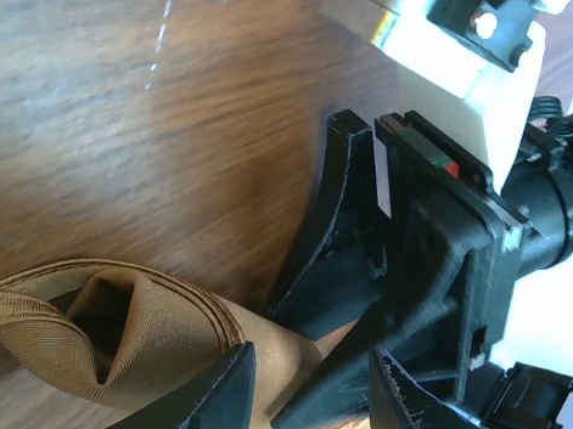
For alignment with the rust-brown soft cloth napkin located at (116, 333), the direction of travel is left.
